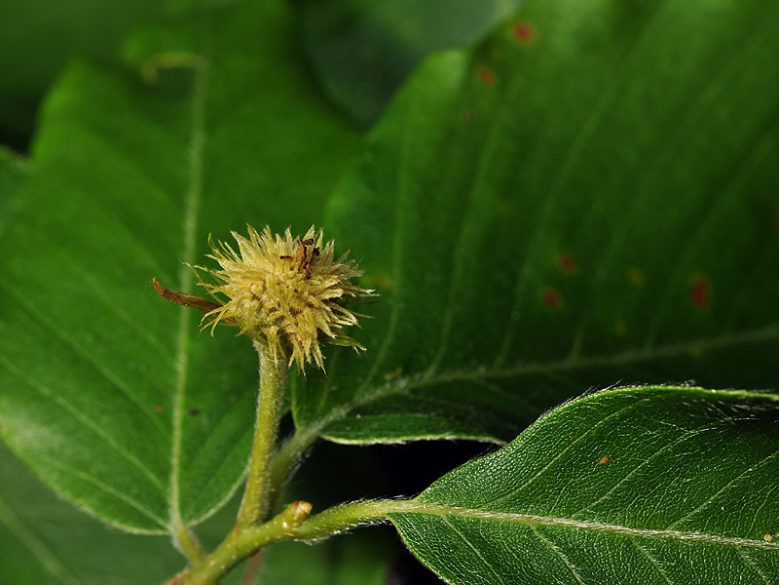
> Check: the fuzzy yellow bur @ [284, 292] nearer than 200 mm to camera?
yes
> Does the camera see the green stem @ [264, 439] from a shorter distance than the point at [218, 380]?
yes
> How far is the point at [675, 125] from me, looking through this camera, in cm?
15.2
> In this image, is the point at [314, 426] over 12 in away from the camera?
no
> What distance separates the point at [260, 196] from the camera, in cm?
15.2
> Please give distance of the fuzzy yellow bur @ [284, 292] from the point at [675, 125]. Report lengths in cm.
6.9
